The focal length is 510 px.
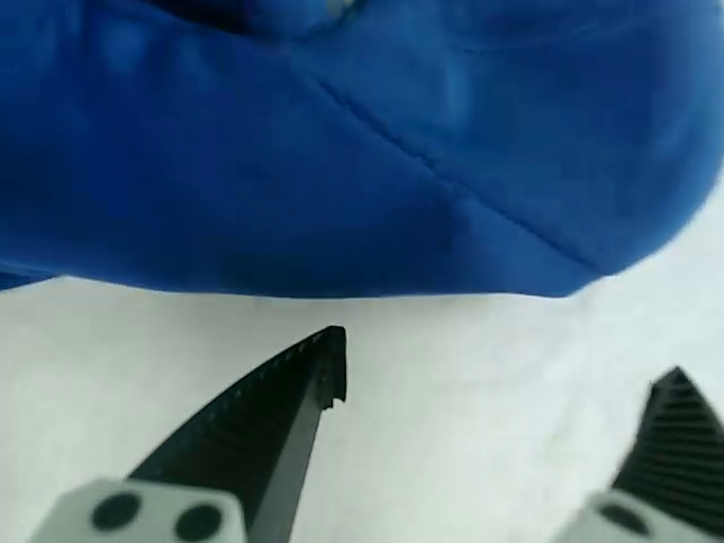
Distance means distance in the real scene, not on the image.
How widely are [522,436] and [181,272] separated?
0.109 meters

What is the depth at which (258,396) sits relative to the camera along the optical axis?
0.102 metres

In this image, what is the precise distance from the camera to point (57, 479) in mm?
144

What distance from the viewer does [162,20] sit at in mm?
130

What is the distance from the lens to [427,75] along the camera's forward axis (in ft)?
0.448

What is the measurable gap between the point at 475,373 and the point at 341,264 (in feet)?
0.169

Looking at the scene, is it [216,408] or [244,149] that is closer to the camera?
[216,408]

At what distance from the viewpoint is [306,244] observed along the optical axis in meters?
0.139

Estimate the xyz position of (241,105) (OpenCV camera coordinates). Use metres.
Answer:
(-0.034, -0.043, 0.133)

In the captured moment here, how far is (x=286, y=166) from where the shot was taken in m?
0.135

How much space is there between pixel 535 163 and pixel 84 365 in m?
0.136

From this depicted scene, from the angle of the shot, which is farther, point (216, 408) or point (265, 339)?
point (265, 339)

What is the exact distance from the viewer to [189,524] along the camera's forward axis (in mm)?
71

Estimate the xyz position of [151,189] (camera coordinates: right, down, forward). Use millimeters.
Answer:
(-58, -22, 134)

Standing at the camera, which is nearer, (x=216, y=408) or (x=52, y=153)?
(x=216, y=408)

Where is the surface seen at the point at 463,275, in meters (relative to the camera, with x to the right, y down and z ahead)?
(0.025, 0.001, 0.142)

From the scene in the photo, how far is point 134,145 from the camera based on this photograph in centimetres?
13.2

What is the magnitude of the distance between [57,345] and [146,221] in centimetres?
4.3

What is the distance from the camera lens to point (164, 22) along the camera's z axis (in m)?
0.131

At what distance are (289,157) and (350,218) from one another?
2.3cm

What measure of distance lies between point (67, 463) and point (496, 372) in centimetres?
12.5
